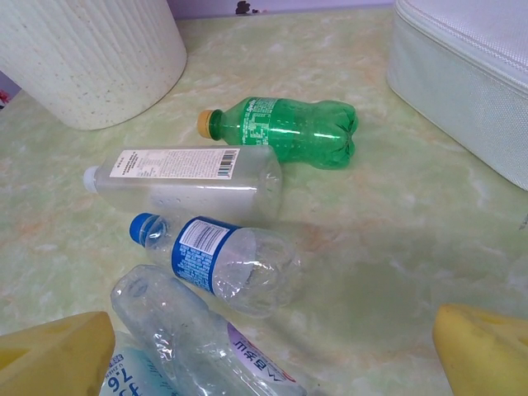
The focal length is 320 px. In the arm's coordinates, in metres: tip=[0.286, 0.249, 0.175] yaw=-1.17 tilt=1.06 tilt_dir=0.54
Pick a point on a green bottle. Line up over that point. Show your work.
Green bottle: pixel (305, 132)
Going straight down, the gripper lands at: (330, 380)
Offset right in the image ≈ 0.007 m, after correcting for the viewing angle (in raw pixels, the point is left of the landing spot)
Offset up in the image ≈ 0.184 m
Image right, in the arm's axes = (cos(yaw), sin(yaw)) = (cos(-1.17), sin(-1.17)) = (0.390, -0.921)
Image up, in the arm's axes = (-sin(yaw), cos(yaw)) = (0.921, 0.390)
Move = offset right * image right + offset up * image up = 0.007 * (0.390, -0.921) + 0.184 * (0.921, 0.390) = (0.172, 0.065) m
New position = tip + move = (0.286, 0.249) + (0.172, 0.065) = (0.458, 0.314) m
Distance to move = sqrt(0.172^2 + 0.065^2) = 0.184 m
Lined up to begin with (within 0.02 m)? 0.184 >= 0.02, so no
